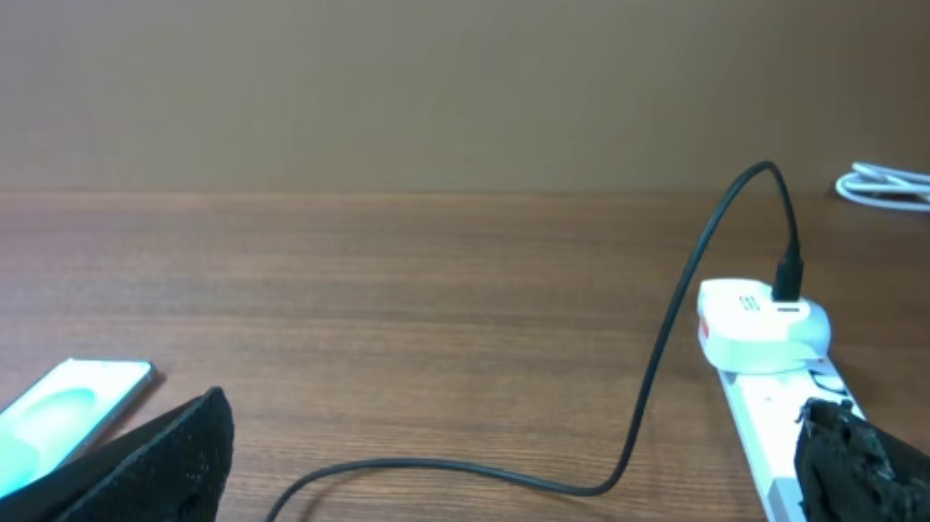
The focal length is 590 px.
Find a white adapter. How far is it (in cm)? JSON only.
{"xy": [765, 338], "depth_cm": 32.8}
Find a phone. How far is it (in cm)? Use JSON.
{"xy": [69, 406], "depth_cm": 34.7}
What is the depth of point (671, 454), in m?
0.320
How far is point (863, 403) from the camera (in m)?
0.352
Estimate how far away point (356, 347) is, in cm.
40.8
